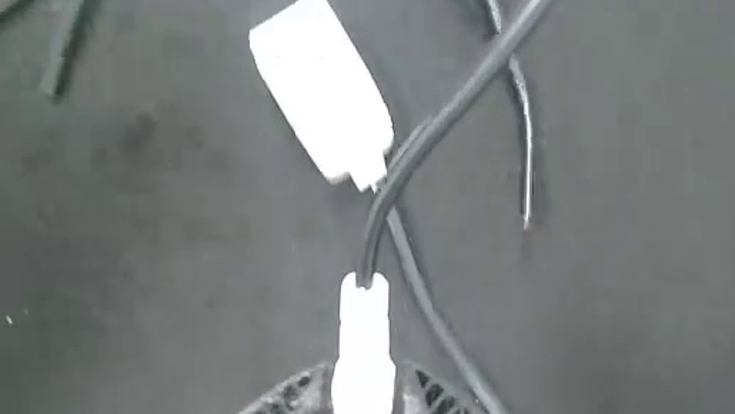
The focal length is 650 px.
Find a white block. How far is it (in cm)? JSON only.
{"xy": [318, 89], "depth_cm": 21.2}
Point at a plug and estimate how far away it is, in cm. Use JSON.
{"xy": [363, 323], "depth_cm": 13.4}
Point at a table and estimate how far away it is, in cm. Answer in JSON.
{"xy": [695, 394], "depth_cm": 24.3}
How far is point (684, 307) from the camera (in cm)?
24.4
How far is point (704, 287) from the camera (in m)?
0.244
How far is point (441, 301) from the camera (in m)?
0.237
